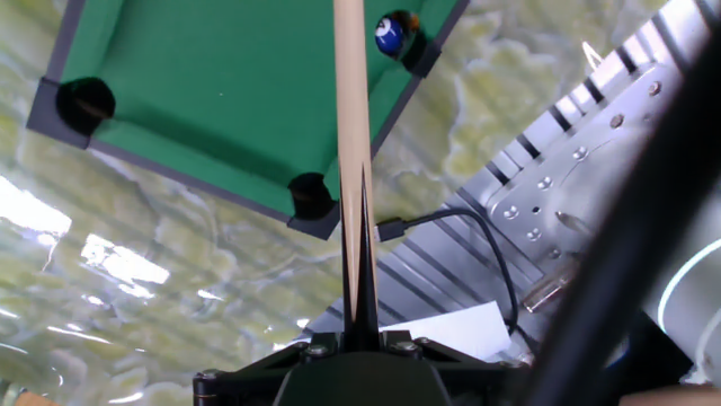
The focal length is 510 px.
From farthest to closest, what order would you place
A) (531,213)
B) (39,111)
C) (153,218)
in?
(531,213), (153,218), (39,111)

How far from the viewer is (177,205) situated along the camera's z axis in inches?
19.07

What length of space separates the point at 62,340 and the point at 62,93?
31.2 cm

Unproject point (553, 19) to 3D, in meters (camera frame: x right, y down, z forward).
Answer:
(0.168, -0.170, 0.456)

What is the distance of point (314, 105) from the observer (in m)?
0.399

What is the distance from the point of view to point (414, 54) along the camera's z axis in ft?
1.261

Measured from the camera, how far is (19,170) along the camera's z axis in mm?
438

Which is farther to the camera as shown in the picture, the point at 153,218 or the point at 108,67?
the point at 153,218

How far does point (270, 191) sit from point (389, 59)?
14.0 centimetres

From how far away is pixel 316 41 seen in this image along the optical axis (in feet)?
1.226

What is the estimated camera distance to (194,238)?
50.7cm

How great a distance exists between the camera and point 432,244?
0.570m

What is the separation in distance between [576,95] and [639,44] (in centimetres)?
7.1

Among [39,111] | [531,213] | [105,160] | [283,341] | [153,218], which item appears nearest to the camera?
[39,111]

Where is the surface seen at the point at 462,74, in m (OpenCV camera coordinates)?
(0.089, -0.124, 0.468)

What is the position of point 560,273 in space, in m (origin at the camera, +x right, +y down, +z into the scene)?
(0.214, 0.069, 0.559)

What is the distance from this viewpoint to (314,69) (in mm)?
385

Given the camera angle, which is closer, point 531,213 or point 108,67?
point 108,67

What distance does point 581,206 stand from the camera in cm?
53.9

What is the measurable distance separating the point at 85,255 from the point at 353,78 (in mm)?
431

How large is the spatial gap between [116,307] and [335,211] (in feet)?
0.895

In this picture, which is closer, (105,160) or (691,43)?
(105,160)

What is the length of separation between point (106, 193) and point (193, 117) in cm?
14.3
